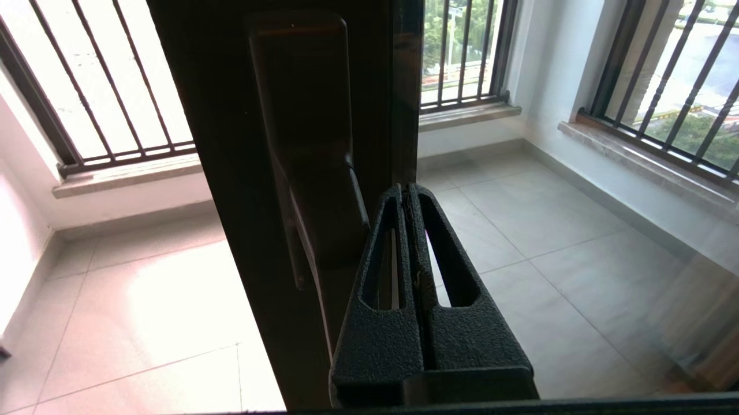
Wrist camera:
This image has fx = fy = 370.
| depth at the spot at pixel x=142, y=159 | 155.0 centimetres. |
